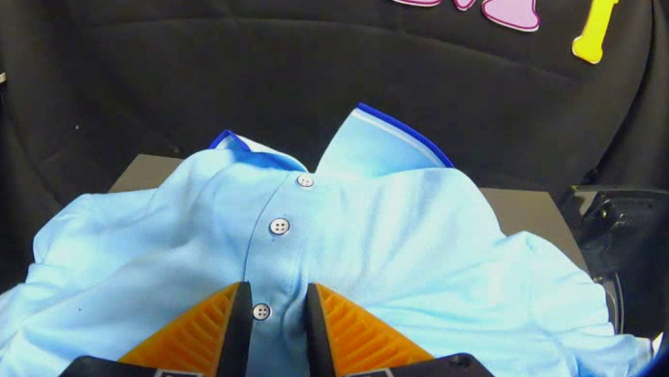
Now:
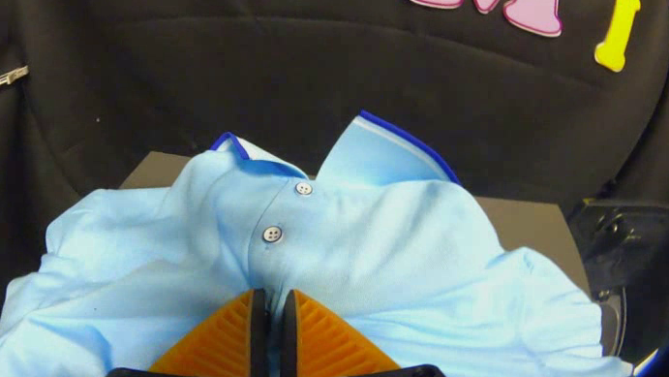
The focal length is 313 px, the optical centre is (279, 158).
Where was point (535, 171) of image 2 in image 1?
[518, 163]
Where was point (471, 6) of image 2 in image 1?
[451, 3]
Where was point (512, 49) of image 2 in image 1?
[491, 45]
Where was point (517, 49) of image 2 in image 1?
[496, 45]
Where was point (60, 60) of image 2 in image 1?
[38, 66]
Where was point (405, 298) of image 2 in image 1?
[425, 284]
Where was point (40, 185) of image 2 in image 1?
[20, 195]
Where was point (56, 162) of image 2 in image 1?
[36, 171]
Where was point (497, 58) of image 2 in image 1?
[476, 54]
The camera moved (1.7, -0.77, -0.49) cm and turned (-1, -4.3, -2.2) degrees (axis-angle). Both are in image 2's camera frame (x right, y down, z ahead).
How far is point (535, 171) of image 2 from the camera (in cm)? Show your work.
Same point in image 1: (518, 163)
Lens distortion: too large to triangulate
Estimated depth: about 67.2 cm
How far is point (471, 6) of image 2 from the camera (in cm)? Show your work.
Same point in image 1: (451, 3)
Lens distortion: too large to triangulate
Estimated depth: about 46.1 cm
